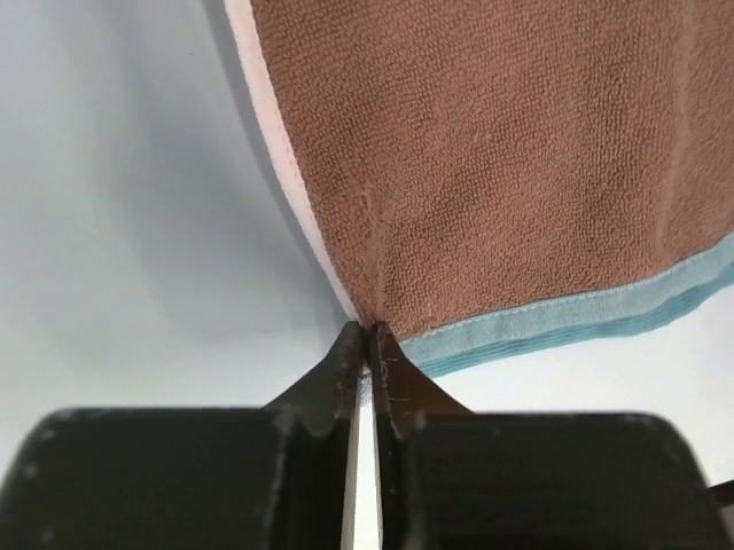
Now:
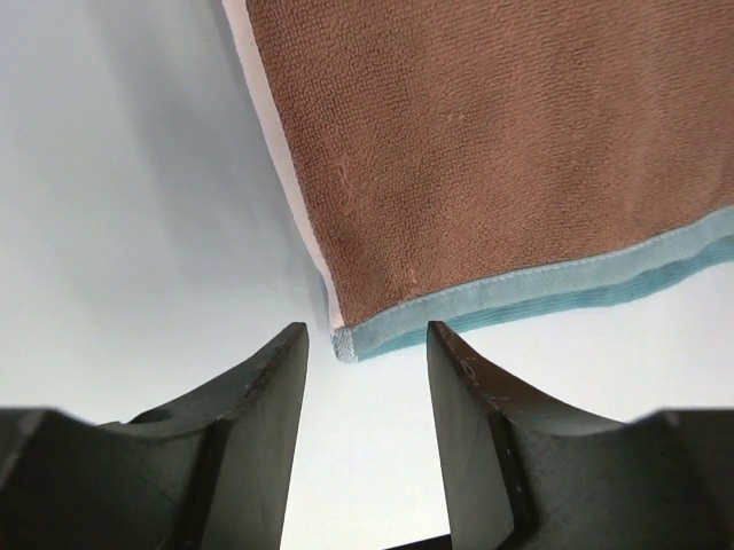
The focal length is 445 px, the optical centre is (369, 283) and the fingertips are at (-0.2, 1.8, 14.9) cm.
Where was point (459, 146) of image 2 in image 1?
[484, 168]
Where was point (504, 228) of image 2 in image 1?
[526, 256]
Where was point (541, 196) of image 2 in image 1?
[568, 221]
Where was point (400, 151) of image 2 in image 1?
[421, 175]
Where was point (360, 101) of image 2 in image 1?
[381, 120]
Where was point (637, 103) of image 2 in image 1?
[674, 123]
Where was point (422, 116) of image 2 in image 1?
[448, 136]
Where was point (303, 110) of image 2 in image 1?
[316, 133]
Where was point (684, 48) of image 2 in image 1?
[714, 65]
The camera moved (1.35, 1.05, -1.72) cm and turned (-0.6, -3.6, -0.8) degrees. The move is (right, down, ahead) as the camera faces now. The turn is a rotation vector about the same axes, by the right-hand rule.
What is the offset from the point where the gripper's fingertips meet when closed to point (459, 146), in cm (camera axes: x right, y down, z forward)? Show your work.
Same point in image 1: (484, 168)
Lens distortion: small
With the camera's turn undone = (484, 168) rotated by (0.6, 3.6, 0.8) degrees = (516, 163)
Disparity in x = 516 - 459 = 57 px
Pixels from centre = 516 - 369 = 147 px
Depth = (focal length * move right - pixels from centre * move ahead) / disparity = (445 * 1.35 - 147 * (-1.72)) / 57 = (600.75 - (-252.84)) / 57 = 853.59 / 57 = 15.0 cm
Right of the camera = (x - centre x) * depth / focal length = (459 - 369) * 15.0 / 445 = 3.0 cm
Down from the camera = (y - centre y) * depth / focal length = (146 - 283) * 15.0 / 445 = -4.6 cm
From the fingertips = (right, down, depth) - fingertips = (3.0, -4.6, 15.0) - (-0.2, 1.8, 14.9) = (3.2, -6.4, 0.1) cm
Is that point where the fingertips would close? no
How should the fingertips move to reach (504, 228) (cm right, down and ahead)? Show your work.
Same point in image 1: (526, 256)
Lens distortion: small
With the camera's turn undone = (526, 256) rotated by (0.6, 3.6, 0.8) degrees = (559, 253)
Disparity in x = 559 - 504 = 55 px
Pixels from centre = 559 - 369 = 190 px
Depth = (focal length * move right - pixels from centre * move ahead) / disparity = (445 * 1.35 - 190 * (-1.72)) / 55 = (600.75 - (-326.8)) / 55 = 927.55 / 55 = 16.9 cm
Right of the camera = (x - centre x) * depth / focal length = (504 - 369) * 16.9 / 445 = 5.1 cm
Down from the camera = (y - centre y) * depth / focal length = (228 - 283) * 16.9 / 445 = -2.1 cm
From the fingertips = (right, down, depth) - fingertips = (5.1, -2.1, 16.9) - (-0.2, 1.8, 14.9) = (5.3, -3.9, 2.0) cm
Is that point where the fingertips would close? no
